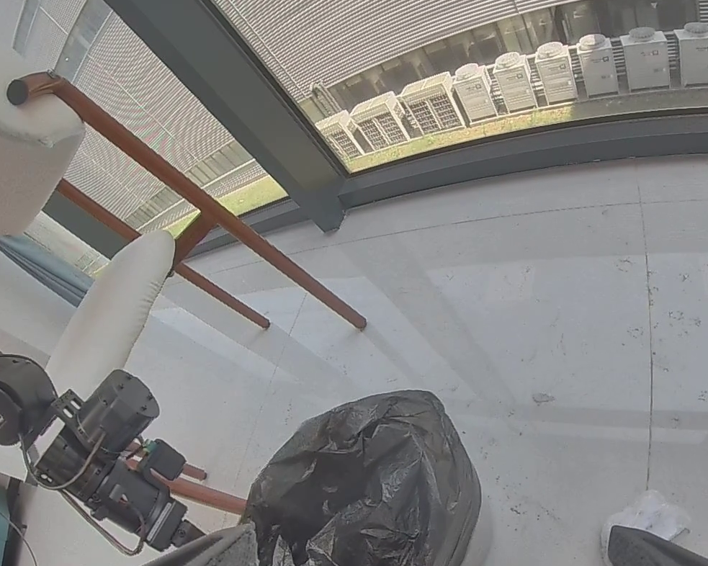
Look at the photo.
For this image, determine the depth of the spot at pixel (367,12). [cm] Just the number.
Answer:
71.0
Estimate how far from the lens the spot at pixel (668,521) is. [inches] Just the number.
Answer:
10.8
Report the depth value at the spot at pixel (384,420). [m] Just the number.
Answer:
0.355
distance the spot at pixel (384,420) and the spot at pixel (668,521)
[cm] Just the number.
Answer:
36.4
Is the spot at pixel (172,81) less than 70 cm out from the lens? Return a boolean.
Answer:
false
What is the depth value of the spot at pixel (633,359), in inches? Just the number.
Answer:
16.8
